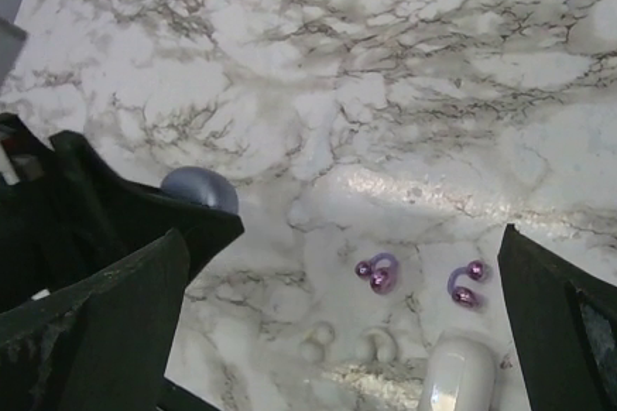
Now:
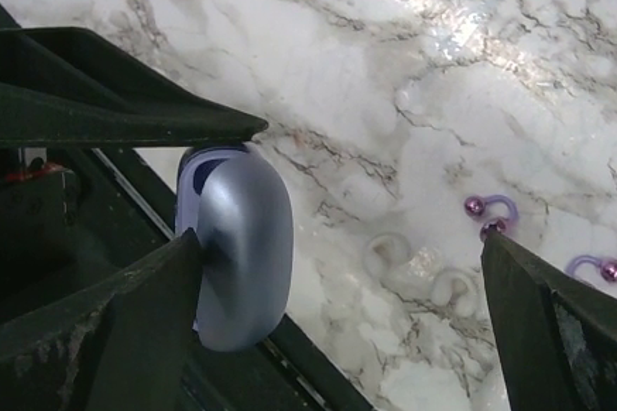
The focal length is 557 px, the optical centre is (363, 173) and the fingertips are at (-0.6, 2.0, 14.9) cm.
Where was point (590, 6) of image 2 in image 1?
[389, 97]
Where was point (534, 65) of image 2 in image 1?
[368, 152]
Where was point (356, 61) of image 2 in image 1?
[254, 205]
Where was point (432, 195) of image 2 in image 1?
[335, 277]
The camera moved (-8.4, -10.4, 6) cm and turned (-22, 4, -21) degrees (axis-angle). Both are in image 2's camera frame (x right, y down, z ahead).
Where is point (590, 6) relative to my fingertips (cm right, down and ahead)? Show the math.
Same point in image 1: (389, 97)
Lens distortion: small
Without the rotation = (389, 97) rotated by (22, -4, 21) degrees = (423, -130)
Parallax in x = 423 - 590 = -167 px
Pixels from centre = 423 - 363 = 60 px
Depth = (focal length * move right - pixels from centre * move ahead) / parallax = (557 * (-8.4) - 60 * 6) / (-167) = (-4678.8 - 360) / (-167) = -5038.8 / (-167) = 30.2 cm
Right of the camera: about 12.4 cm
Down from the camera: about -9.2 cm
From the fingertips = (right, down, depth) - fingertips = (12.4, -9.2, 30.2) - (-0.6, 2.0, 14.9) = (13.0, -11.2, 15.3) cm
Would the fingertips close on that exact spot? no
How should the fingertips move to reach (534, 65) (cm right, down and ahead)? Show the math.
Same point in image 1: (368, 152)
Lens distortion: small
Without the rotation = (368, 152) rotated by (22, -4, 21) degrees = (378, -76)
Parallax in x = 378 - 534 = -156 px
Pixels from centre = 378 - 363 = 15 px
Depth = (focal length * move right - pixels from centre * move ahead) / parallax = (557 * (-8.4) - 15 * 6) / (-156) = (-4678.8 - 90) / (-156) = -4768.8 / (-156) = 30.6 cm
Right of the camera = (x - centre x) * depth / focal length = (534 - 363) * 30.6 / 557 = 9.4 cm
Down from the camera = (y - centre y) * depth / focal length = (65 - 173) * 30.6 / 557 = -5.9 cm
From the fingertips = (right, down, depth) - fingertips = (9.4, -5.9, 30.6) - (-0.6, 2.0, 14.9) = (10.0, -7.9, 15.7) cm
Would the fingertips close on that exact spot? no
